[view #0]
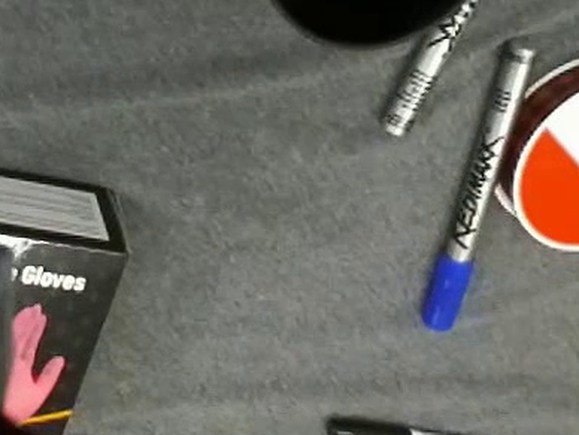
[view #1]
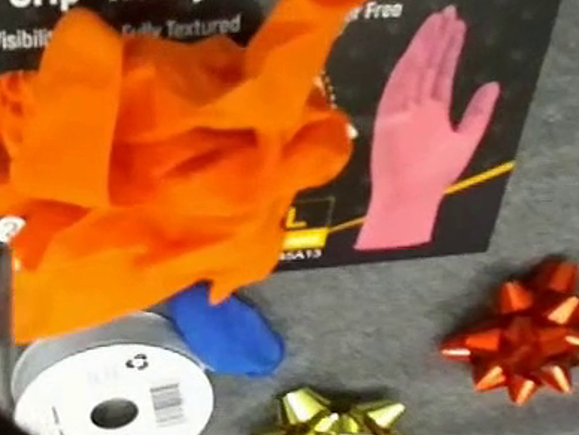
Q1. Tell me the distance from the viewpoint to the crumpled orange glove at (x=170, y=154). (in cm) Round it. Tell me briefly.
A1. About 26 centimetres from the camera.

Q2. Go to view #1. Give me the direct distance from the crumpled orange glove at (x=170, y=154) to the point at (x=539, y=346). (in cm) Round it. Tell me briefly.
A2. My estimate is 26 centimetres.

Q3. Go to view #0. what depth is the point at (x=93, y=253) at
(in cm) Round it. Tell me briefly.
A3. Depth: 46 centimetres.

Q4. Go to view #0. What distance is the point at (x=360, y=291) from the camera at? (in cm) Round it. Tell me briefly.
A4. About 59 centimetres from the camera.

